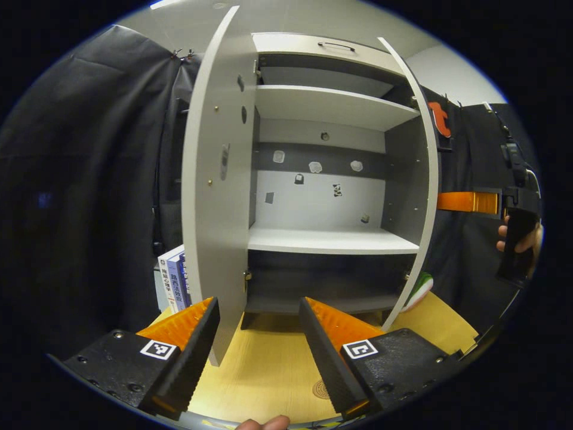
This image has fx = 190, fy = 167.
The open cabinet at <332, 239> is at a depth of 49.8cm.
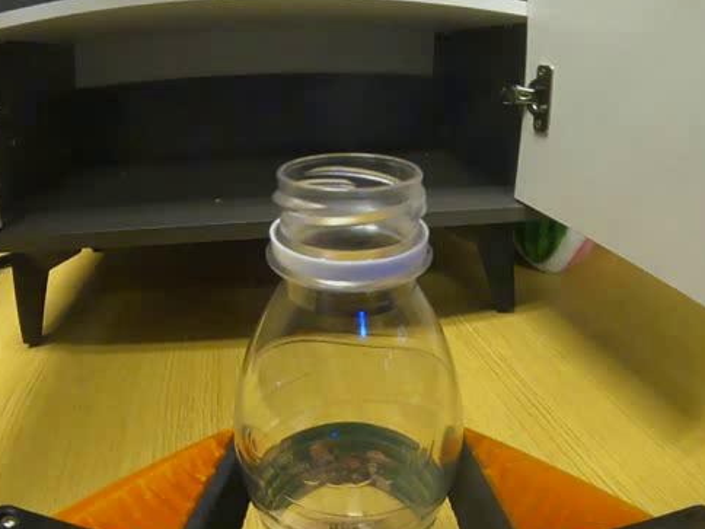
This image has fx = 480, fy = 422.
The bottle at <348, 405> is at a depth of 10.4cm.
